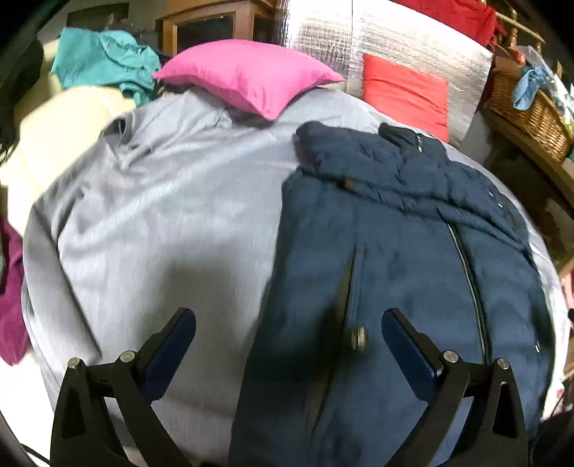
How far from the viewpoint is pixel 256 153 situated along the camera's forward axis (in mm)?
335

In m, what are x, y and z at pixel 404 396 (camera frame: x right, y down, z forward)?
(0.084, 0.107, 0.114)

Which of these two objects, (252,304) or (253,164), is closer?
(252,304)

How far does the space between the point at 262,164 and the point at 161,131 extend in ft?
0.899

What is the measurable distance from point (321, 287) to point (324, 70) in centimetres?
58.5

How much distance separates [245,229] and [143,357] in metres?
0.177

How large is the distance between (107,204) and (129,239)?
3.82 inches

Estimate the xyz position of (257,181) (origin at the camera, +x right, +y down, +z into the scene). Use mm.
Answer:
(-39, -86, 283)

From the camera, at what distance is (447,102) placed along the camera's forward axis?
2.129ft

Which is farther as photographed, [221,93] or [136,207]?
[221,93]

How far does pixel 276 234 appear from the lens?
22.6cm

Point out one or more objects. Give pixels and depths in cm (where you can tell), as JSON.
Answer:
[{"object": "pink pillow", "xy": [247, 75], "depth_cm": 34.0}, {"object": "red cushion", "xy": [405, 93], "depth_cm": 62.1}, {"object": "dark navy jacket", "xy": [395, 251], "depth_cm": 20.2}, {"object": "silver foil panel", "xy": [395, 39]}, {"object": "grey bed sheet", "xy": [161, 215], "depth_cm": 23.8}, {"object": "wicker basket", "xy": [547, 125]}]

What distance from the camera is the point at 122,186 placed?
270 millimetres

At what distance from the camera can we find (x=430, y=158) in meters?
0.282

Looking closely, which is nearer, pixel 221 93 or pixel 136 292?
pixel 136 292

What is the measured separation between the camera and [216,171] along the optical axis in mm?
296

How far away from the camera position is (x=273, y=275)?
0.625ft

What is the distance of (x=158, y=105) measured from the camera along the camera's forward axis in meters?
0.379
